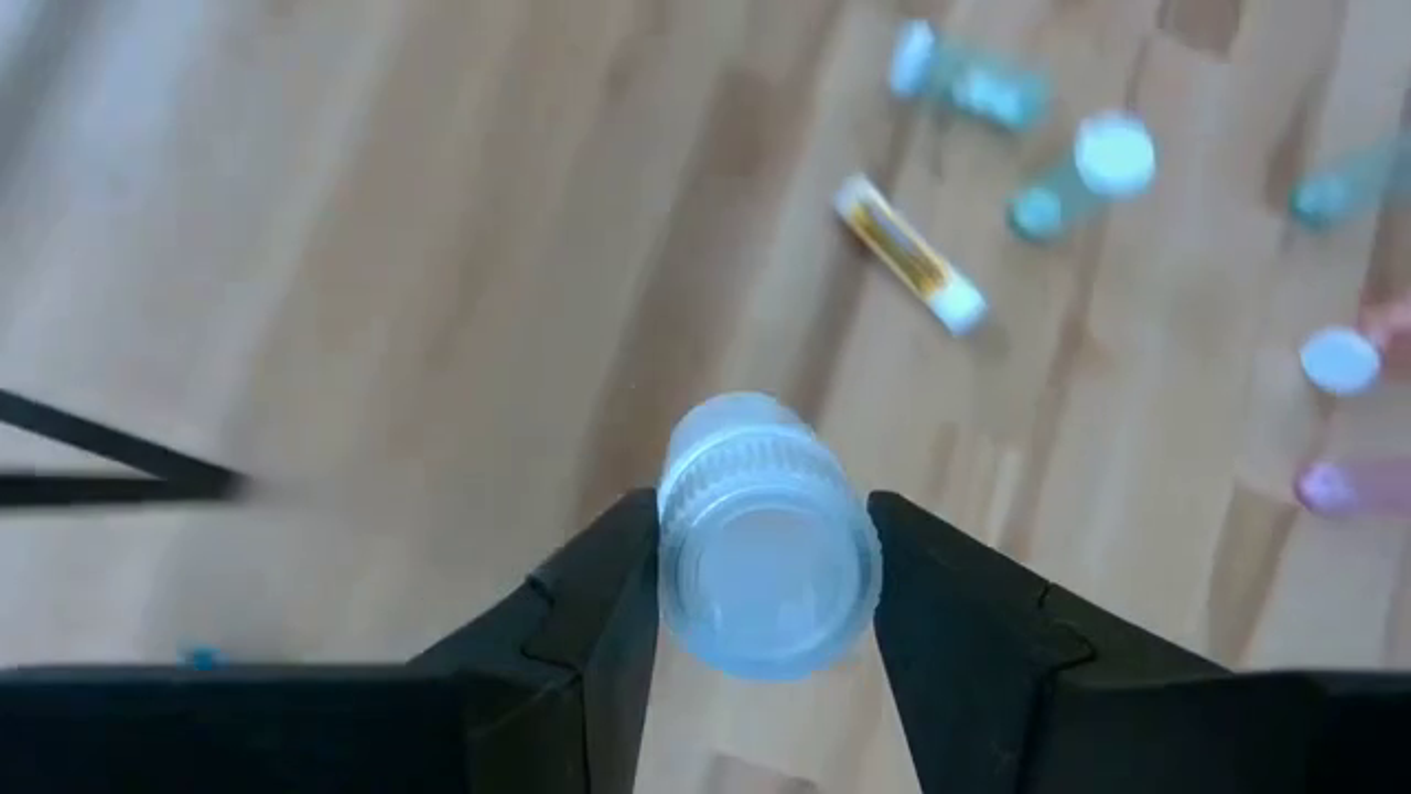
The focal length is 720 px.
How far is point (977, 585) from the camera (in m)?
0.07
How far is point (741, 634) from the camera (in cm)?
9.4
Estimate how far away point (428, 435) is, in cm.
28.1
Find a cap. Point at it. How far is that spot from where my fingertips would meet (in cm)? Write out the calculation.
Where the fingertips would meet: pixel (776, 527), depth ≈ 11.0 cm
Cap: pixel (1339, 353), depth ≈ 31.0 cm
Ahead = object depth − fingertip depth = 31.0 − 11.0 = 20.0 cm
Right of the fingertips ≈ 26.6 cm
Down from the fingertips ≈ -4.0 cm
Total distance = √(ahead² + right² + down²) = √(20.0² + 26.6² + (-4.0)²) = 33.5 cm
